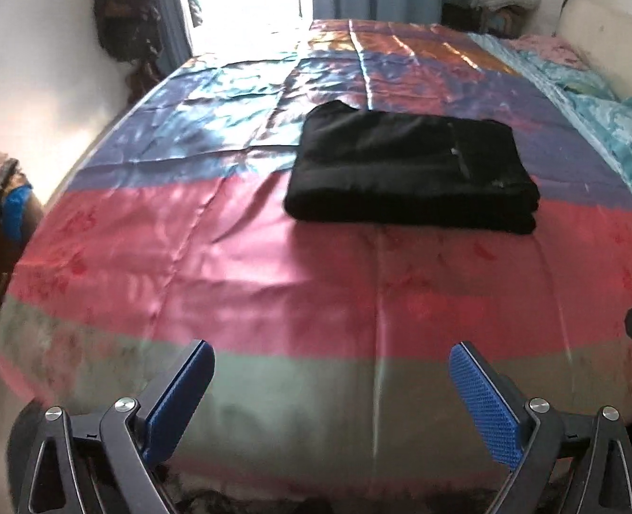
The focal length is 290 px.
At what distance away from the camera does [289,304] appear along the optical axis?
0.259 m

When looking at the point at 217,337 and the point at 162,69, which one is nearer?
the point at 217,337

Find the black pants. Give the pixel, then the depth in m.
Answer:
(411,180), 0.315 m

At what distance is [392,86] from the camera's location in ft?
1.841

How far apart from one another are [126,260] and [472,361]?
361 mm

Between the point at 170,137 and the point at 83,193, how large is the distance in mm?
202

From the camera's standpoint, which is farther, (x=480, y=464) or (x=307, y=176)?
(x=307, y=176)

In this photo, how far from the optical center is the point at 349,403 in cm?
20.4

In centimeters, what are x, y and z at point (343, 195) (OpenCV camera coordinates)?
(2.9, -6.6, 30.9)

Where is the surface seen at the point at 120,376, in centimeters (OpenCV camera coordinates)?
(-18.9, 11.2, 21.9)

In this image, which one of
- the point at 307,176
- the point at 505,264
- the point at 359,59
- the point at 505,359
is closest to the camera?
the point at 505,359

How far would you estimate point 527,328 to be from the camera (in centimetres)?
22.4

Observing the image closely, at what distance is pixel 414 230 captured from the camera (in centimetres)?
30.0

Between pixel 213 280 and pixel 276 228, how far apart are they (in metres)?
0.088

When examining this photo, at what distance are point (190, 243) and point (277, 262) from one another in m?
0.110

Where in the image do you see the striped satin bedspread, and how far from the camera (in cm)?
(286, 287), 27.0 cm

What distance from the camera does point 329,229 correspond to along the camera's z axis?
309 millimetres

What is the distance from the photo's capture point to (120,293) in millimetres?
275

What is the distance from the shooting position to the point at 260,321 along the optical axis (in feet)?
0.821
